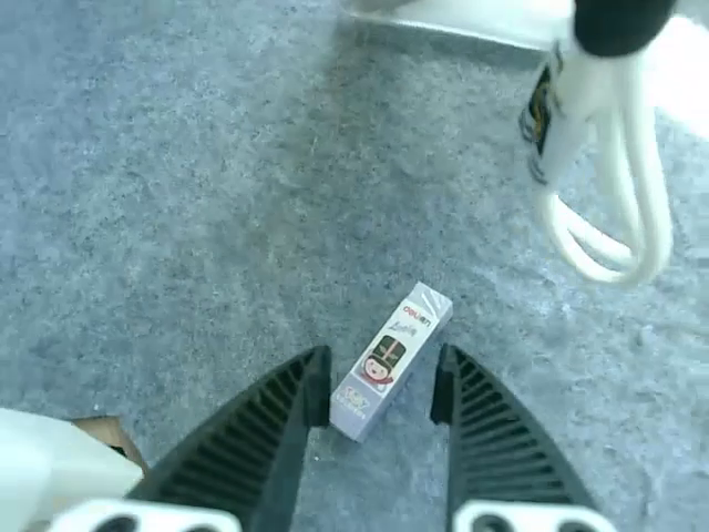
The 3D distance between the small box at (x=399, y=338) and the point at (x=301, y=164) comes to 10.3 cm.
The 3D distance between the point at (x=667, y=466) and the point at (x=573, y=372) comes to 3.9 cm.
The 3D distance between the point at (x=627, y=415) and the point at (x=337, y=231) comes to 13.0 cm.
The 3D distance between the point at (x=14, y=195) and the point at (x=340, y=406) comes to 21.2 cm.
